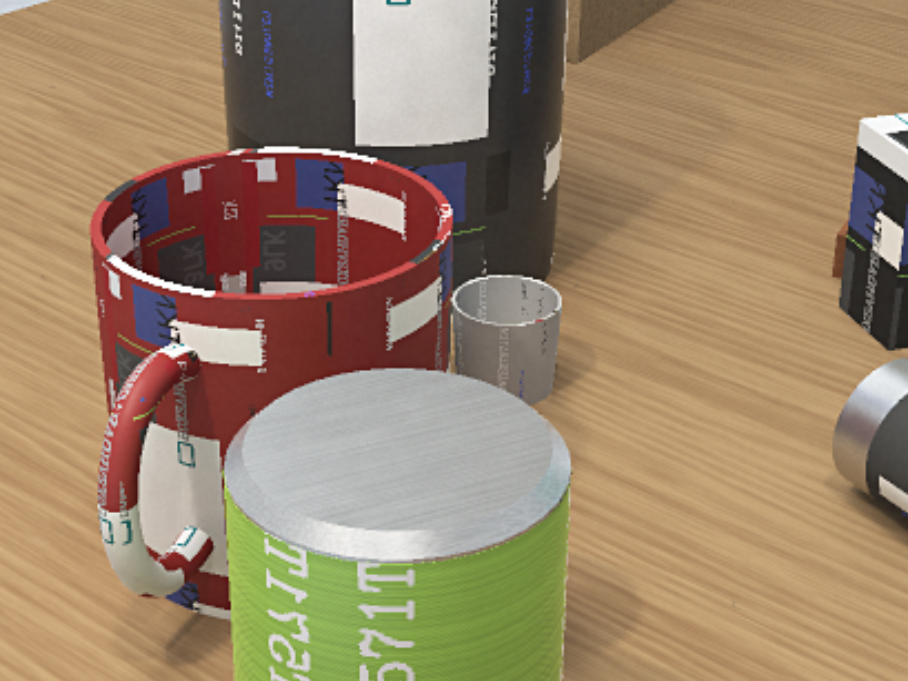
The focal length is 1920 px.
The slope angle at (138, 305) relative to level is 90°.
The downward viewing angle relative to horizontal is 28°.
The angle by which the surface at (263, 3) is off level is 90°.
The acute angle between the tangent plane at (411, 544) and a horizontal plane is 45°.
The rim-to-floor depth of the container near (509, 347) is 24 mm.
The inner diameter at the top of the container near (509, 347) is 35 mm.
